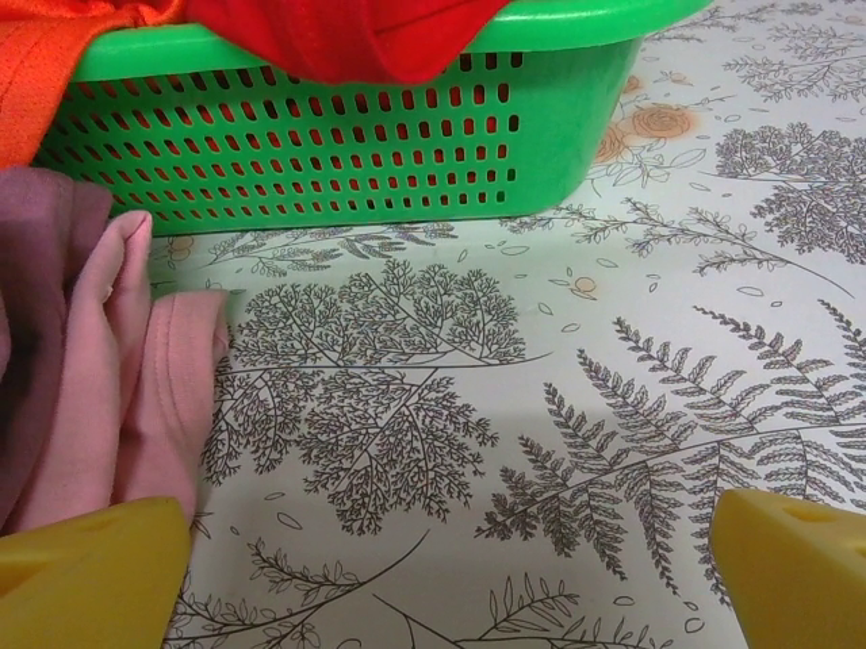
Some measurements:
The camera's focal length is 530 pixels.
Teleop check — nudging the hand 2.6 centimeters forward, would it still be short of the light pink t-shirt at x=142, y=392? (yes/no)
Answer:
yes
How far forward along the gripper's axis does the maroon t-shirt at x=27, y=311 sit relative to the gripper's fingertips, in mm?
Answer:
~52 millimeters
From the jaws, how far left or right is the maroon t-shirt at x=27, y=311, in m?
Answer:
left by 0.107 meters
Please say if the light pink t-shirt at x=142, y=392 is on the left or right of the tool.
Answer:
left
